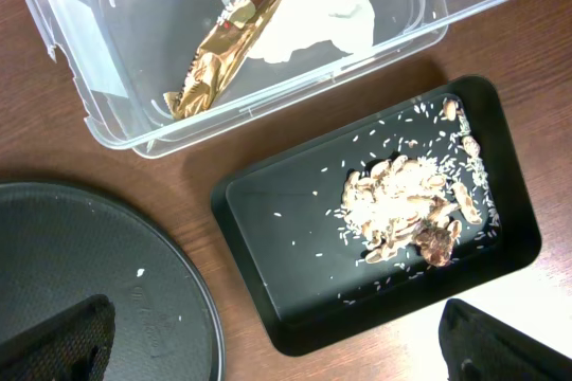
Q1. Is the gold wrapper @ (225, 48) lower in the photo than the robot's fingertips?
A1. No.

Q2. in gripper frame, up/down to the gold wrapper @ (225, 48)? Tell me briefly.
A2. Should be 6.0 cm up.

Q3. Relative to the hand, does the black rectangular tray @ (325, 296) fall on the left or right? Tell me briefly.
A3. Right!

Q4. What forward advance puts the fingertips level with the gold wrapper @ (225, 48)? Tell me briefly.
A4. Around 23.4 cm to go.

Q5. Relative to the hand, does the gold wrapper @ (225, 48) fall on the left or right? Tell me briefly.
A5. Left, that's it.

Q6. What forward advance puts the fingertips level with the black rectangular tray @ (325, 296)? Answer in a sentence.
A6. The black rectangular tray @ (325, 296) is 20.7 cm ahead.

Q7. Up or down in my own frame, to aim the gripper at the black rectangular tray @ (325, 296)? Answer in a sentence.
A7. In the end effector's frame, the vertical direction toward the black rectangular tray @ (325, 296) is down.

